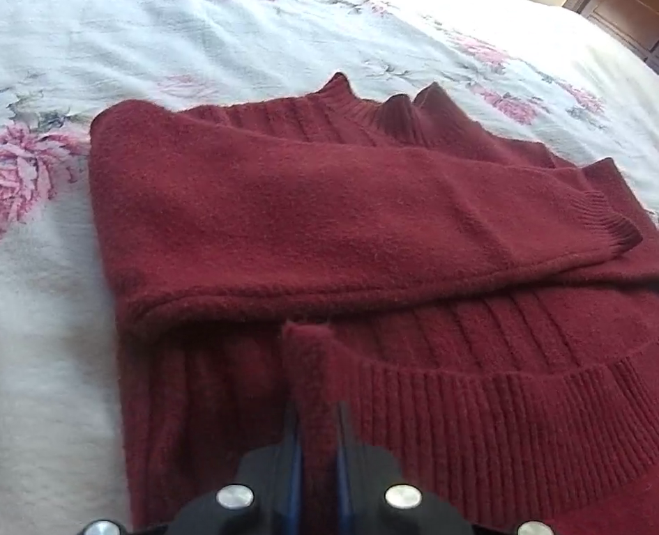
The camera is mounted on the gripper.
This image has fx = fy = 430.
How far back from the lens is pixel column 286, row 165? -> 24.3 cm
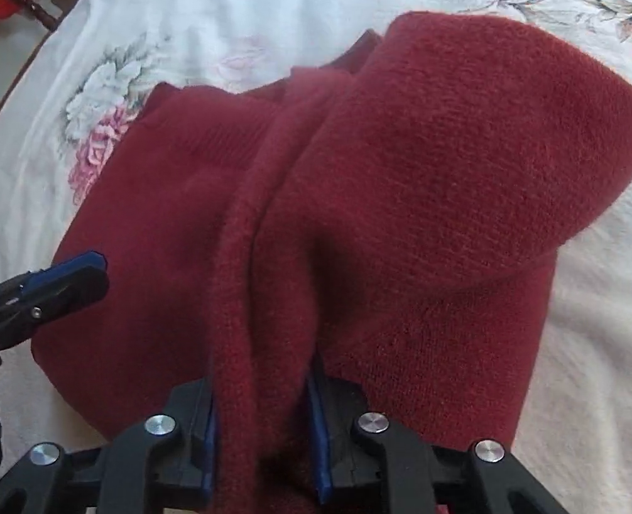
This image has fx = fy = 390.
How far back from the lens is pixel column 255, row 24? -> 36.6 cm
